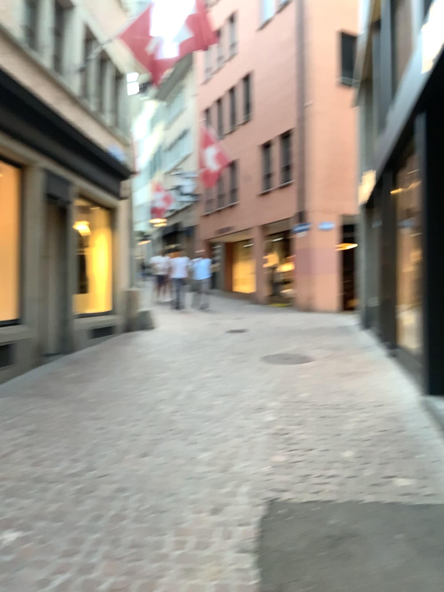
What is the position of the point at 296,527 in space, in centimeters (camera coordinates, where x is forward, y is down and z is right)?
(249, 119, 38)

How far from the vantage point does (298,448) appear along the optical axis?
3551 mm

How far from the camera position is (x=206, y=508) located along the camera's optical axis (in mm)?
2682

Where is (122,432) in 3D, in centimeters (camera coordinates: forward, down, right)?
(395, 114, -78)

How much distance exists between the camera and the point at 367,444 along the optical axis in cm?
360

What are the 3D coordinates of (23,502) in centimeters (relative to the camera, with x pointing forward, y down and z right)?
(283, 121, -113)

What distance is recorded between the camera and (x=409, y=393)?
15.8 ft

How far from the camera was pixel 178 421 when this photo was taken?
167 inches

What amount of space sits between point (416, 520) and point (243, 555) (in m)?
0.94

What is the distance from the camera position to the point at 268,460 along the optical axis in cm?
335

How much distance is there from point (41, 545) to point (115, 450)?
1188 mm

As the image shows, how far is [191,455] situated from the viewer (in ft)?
11.3

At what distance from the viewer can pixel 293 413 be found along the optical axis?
4.37 meters

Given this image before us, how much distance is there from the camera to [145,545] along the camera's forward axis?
2.34m

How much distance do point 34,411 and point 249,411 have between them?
1950mm
